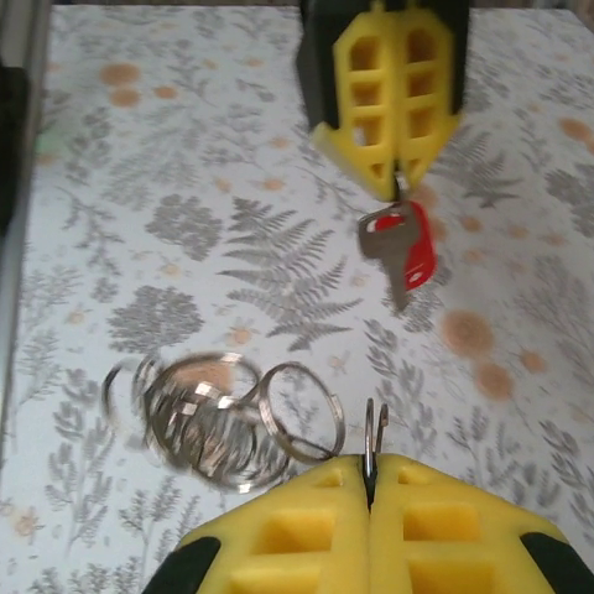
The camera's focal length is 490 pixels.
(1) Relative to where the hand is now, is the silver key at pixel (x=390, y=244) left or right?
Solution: Right.
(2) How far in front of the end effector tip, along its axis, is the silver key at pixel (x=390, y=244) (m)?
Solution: Around 0.107 m.
